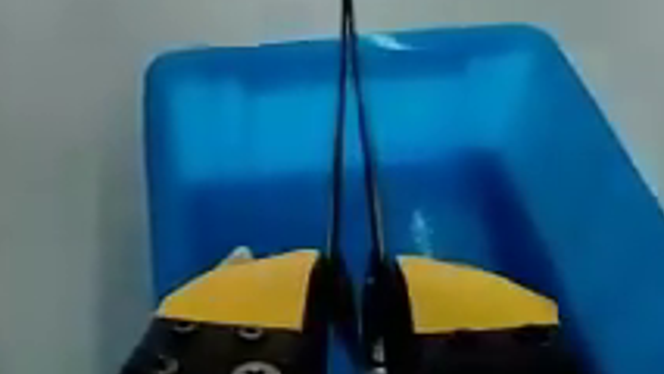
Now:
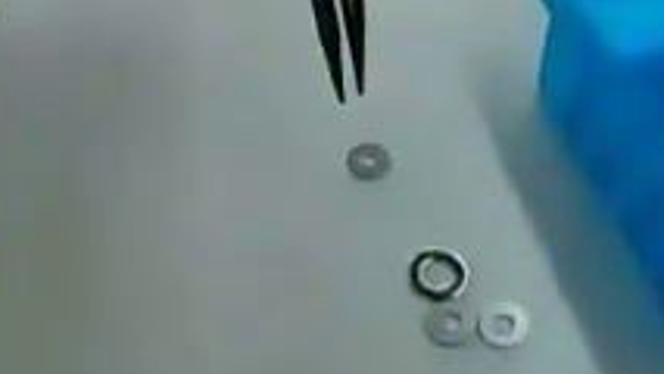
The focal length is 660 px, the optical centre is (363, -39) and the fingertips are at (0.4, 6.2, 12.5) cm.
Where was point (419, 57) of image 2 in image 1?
[63, 127]
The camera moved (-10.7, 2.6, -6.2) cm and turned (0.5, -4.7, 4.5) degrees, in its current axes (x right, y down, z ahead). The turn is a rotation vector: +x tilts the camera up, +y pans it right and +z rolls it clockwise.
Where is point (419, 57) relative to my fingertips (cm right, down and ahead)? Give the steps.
Same point in image 1: (63, 127)
Lens distortion: too large to triangulate
Depth ~ 28.0 cm
Right of the camera = (x - centre x) * depth / focal length = (419 - 363) * 28.0 / 660 = 2.4 cm
Down from the camera = (y - centre y) * depth / focal length = (57 - (-39)) * 28.0 / 660 = 4.1 cm
Offset = (right, down, depth) - fingertips = (2.4, 4.1, 28.0) - (0.4, 6.2, 12.5) = (2.0, -2.1, 15.5) cm
Would closing now pinch that exact spot? no
